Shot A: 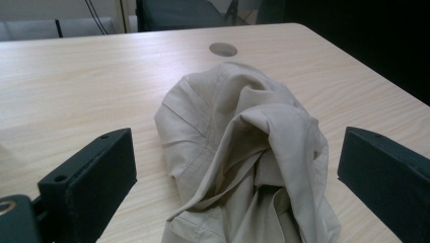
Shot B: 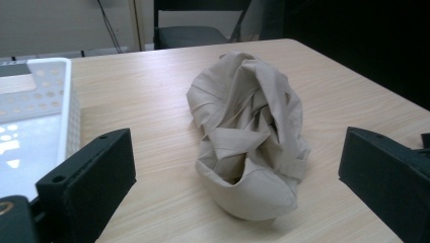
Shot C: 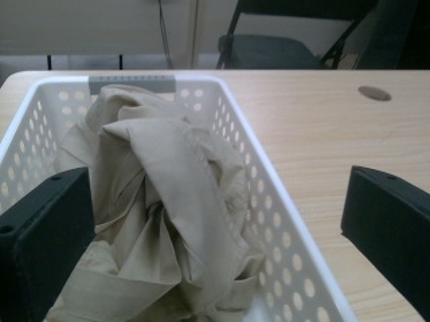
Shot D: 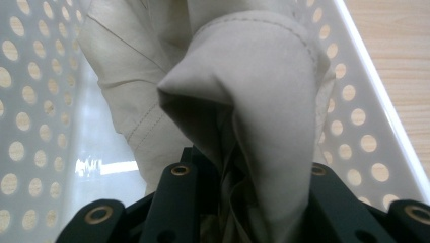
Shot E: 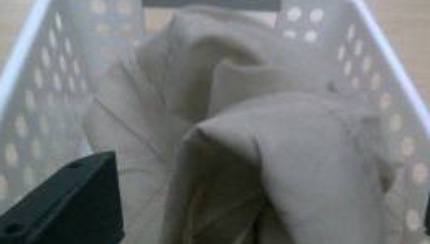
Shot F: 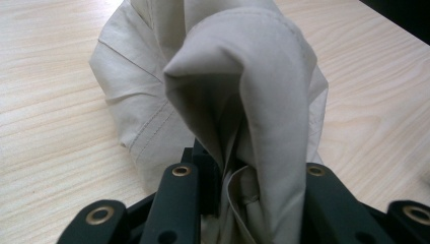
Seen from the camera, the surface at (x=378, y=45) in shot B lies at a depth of 95 centimetres.
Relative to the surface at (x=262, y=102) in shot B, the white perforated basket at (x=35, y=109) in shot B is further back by 8 centimetres.
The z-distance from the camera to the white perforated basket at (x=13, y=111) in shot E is 14 centimetres.
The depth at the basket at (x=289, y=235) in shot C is 17 centimetres.
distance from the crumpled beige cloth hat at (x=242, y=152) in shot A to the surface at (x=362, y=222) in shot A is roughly 16 centimetres
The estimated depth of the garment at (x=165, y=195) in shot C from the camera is 13 centimetres.
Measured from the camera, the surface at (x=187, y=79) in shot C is 28 centimetres away.
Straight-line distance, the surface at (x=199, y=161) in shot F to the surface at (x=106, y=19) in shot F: 22 centimetres.
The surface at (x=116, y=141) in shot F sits 15 centimetres from the camera.
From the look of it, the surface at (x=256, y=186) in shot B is 18 centimetres from the camera.
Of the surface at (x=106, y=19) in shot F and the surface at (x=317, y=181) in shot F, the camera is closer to the surface at (x=317, y=181) in shot F.
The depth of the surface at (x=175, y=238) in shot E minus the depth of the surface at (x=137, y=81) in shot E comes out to -6 centimetres.
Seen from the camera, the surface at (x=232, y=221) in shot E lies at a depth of 10 centimetres.
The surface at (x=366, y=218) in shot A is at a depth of 20 centimetres.
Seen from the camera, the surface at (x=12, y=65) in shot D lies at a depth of 10 centimetres.
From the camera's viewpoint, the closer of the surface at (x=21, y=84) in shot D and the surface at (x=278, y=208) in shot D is the surface at (x=278, y=208) in shot D.
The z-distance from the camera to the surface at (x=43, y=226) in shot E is 6 centimetres.
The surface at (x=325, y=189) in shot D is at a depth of 7 centimetres.
